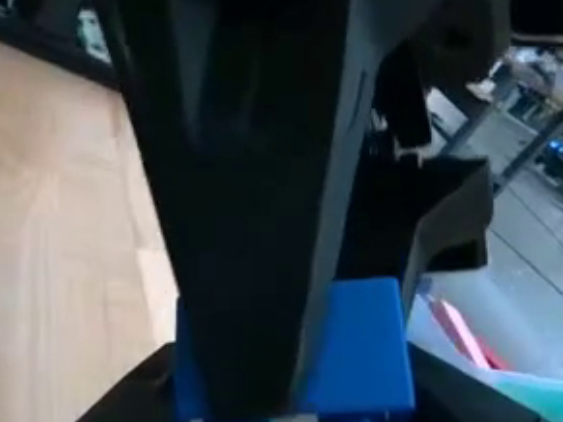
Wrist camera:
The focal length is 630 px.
Give an estimate of the distance between the surface at column 382, row 204 and the surface at column 327, row 390. In cm, please.
Answer: 5.8 cm.
I'm trying to figure out if the surface at column 327, row 258 or the surface at column 173, row 326 is closer to the camera. Which?
Answer: The surface at column 327, row 258.
distance camera the surface at column 436, row 413
In cm, please.
Answer: 8.0 cm.
If you measured from the camera, would the surface at column 382, row 204 or the surface at column 22, row 295 be closer?
Answer: The surface at column 382, row 204.
I want to know how far the surface at column 327, row 390 is from the camera. In cm, please.
Answer: 7.9 cm.
Compute the depth of the surface at column 146, row 301 in camera coordinates. In cm, please.
Answer: 31.7 cm.
